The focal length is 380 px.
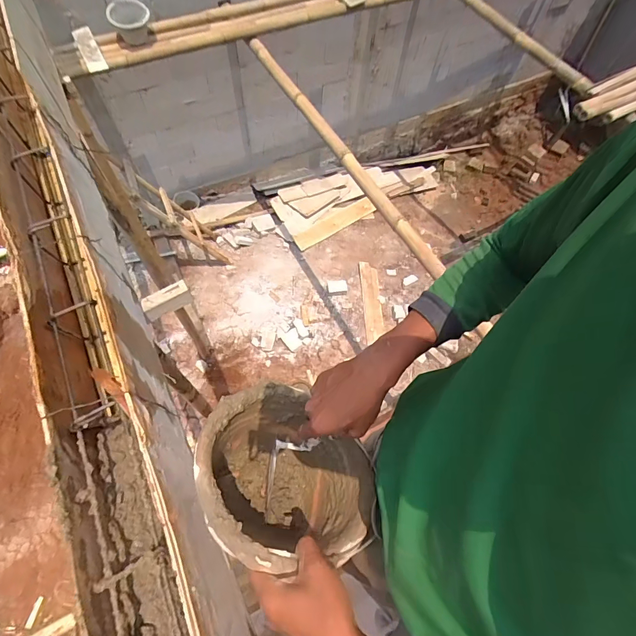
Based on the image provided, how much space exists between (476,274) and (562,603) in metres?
0.315

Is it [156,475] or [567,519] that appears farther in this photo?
[156,475]

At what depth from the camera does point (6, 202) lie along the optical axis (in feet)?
2.271

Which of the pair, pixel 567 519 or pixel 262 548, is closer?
pixel 567 519

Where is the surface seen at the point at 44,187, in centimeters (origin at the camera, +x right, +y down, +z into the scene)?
(-70.6, -33.8, 97.2)

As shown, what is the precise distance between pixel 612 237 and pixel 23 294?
76.3cm

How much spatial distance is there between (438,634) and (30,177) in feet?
3.984

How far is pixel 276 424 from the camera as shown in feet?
2.017

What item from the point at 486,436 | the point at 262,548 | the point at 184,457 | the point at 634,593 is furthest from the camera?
the point at 184,457

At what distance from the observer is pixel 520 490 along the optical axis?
0.879ft

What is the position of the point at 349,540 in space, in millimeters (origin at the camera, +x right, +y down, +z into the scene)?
(40, 285, 481)

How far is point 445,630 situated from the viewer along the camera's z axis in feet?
1.182

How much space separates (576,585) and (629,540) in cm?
5.0

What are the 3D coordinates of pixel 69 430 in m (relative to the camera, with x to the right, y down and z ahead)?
(-0.371, 0.167, 0.562)

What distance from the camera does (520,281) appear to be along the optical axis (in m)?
0.433

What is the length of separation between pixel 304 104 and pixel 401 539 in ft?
8.903

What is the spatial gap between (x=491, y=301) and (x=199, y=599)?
1.727ft

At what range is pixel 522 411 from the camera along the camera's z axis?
26.9 cm

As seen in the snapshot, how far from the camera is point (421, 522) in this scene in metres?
0.381

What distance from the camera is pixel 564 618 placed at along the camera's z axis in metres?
0.225

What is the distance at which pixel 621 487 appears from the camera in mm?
195

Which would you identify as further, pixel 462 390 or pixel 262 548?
pixel 262 548

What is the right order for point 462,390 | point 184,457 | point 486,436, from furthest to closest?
point 184,457 > point 462,390 > point 486,436
